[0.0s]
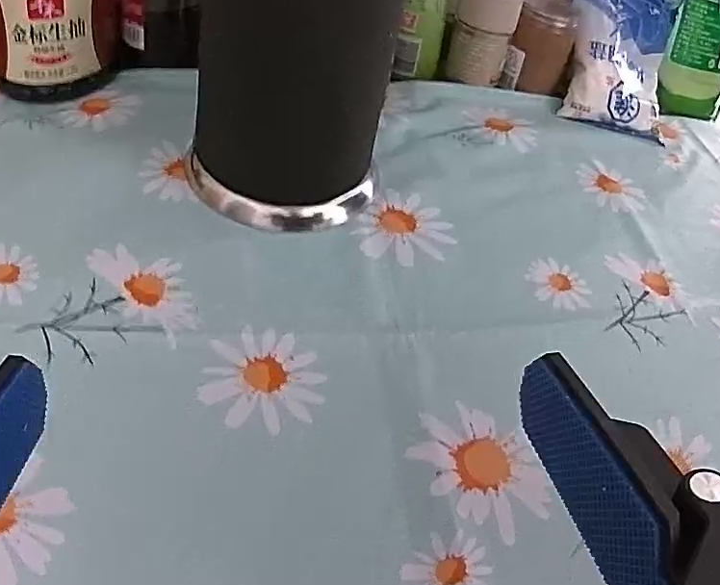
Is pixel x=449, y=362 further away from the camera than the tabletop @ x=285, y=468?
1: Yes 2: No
1
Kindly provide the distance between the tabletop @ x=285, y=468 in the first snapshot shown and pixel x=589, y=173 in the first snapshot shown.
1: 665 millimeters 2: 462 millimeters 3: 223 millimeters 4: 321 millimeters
4
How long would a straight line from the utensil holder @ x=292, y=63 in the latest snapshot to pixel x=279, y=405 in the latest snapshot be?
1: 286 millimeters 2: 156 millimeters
2
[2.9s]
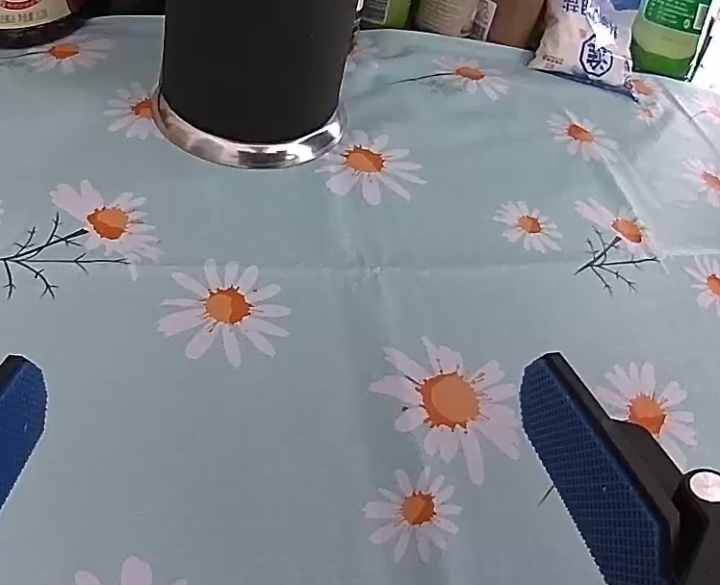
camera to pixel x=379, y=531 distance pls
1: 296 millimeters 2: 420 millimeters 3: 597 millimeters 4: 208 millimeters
4
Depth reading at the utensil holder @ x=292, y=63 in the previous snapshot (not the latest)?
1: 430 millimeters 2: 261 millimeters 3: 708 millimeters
2
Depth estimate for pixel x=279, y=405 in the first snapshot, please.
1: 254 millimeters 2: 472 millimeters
1
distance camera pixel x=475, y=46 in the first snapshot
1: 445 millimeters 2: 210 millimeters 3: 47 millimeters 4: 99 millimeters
1
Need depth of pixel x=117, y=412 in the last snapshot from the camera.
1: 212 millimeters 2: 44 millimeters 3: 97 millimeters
1
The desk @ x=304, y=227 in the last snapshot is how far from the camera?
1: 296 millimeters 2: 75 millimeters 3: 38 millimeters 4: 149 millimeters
1
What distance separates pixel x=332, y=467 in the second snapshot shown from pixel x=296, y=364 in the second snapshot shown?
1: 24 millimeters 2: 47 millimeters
2
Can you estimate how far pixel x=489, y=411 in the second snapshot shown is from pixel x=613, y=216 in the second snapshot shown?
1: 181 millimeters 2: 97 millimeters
1
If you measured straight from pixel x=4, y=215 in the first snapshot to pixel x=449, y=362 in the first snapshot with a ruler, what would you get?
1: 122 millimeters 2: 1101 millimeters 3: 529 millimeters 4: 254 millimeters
4
